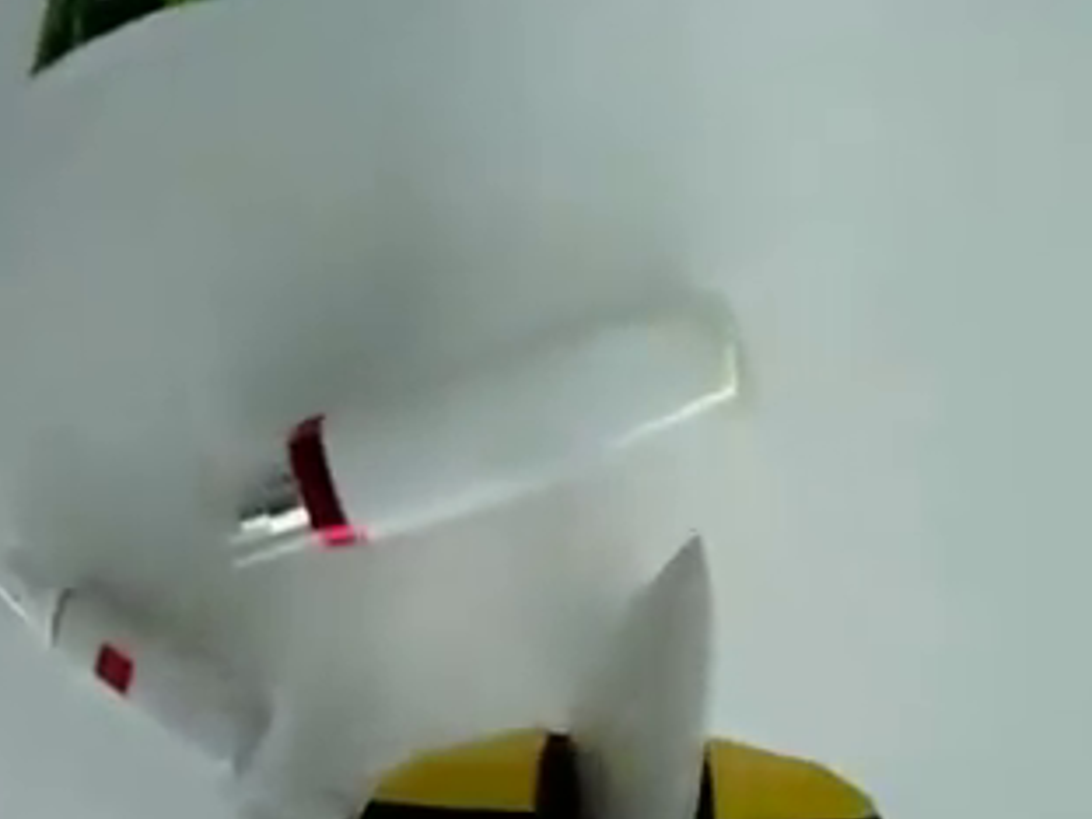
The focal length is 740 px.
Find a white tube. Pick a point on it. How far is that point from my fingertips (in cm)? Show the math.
Where the fingertips would meet: at (692, 701), depth ≈ 12.8 cm
White tube: at (379, 470), depth ≈ 19.2 cm
Ahead = object depth − fingertip depth = 19.2 − 12.8 = 6.4 cm
Right of the fingertips ≈ -7.9 cm
Down from the fingertips ≈ -3.6 cm
Distance = √(ahead² + right² + down²) = √(6.4² + (-7.9)² + (-3.6)²) = 10.8 cm
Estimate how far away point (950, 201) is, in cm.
24.6
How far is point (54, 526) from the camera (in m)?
0.220
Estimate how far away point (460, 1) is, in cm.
24.1
